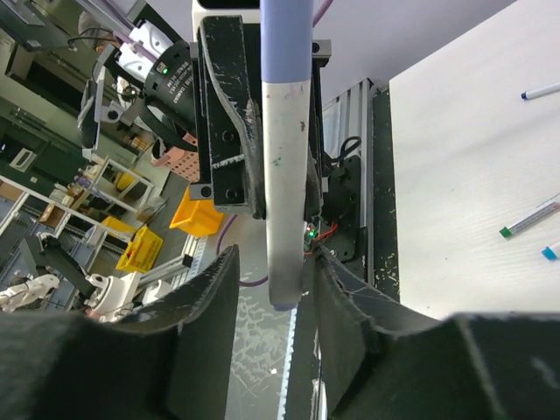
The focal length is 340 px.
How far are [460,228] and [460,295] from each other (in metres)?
0.079

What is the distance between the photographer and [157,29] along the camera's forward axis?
0.400m

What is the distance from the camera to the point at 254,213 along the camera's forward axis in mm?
118

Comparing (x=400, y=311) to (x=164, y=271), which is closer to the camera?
(x=400, y=311)

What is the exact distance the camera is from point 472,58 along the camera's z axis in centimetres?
50.8

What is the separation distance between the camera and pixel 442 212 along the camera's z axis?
0.416m

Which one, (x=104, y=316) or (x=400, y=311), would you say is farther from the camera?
(x=104, y=316)

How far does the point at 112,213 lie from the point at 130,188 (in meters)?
0.414

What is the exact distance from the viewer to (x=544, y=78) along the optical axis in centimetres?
40.4

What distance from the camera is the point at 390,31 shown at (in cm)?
61.3

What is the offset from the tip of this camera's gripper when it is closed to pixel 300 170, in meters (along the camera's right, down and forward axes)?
(0.008, -0.029, -0.046)

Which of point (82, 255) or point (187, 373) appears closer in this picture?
point (187, 373)

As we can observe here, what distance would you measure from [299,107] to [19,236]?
3822 mm

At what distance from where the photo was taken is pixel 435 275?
15.04 inches

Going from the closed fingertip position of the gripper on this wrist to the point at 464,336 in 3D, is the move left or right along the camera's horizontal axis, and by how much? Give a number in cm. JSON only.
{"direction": "right", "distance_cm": 2.0}

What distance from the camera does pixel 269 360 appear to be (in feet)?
1.621

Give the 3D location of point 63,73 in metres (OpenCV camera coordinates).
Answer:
(-2.844, -1.814, 4.440)

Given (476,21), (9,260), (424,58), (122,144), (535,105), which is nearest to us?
(535,105)

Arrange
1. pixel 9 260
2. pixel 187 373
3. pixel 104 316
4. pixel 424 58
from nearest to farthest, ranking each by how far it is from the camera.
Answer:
pixel 187 373 < pixel 424 58 < pixel 104 316 < pixel 9 260

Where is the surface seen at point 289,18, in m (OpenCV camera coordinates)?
(0.002, -0.046, 0.081)

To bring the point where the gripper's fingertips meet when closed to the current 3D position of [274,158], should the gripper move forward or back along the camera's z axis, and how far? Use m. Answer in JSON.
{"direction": "back", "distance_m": 0.049}

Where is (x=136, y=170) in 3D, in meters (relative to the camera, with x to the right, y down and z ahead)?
(-2.045, -0.582, 4.840)

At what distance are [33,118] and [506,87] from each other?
5214 millimetres

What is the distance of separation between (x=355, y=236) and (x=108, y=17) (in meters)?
0.614

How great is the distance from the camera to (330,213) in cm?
53.1

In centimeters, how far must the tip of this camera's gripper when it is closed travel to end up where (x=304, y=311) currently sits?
36.8

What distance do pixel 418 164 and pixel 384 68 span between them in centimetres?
28.7
